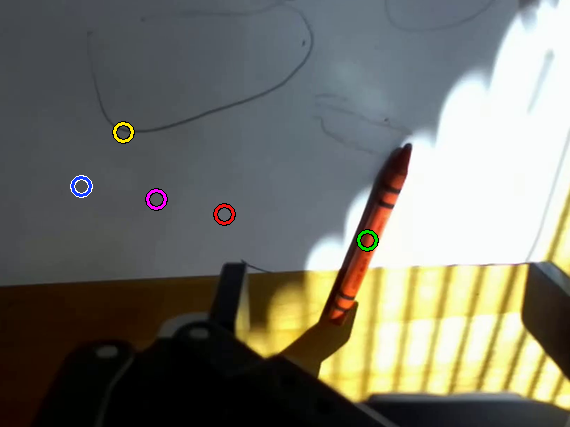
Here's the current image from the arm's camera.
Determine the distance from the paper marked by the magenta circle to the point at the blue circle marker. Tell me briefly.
Roughly 2.6 cm in a straight line.
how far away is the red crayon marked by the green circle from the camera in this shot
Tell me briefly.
Looks like 20.1 cm.
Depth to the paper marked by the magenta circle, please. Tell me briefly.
Somewhere near 18.9 cm.
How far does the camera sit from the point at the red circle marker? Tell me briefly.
Close to 19.5 cm.
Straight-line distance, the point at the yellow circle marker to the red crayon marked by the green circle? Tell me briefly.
Just about 9.8 cm.
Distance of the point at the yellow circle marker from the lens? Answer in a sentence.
I'd say 17.5 cm.
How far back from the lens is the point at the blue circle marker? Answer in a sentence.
I'd estimate 18.3 cm.
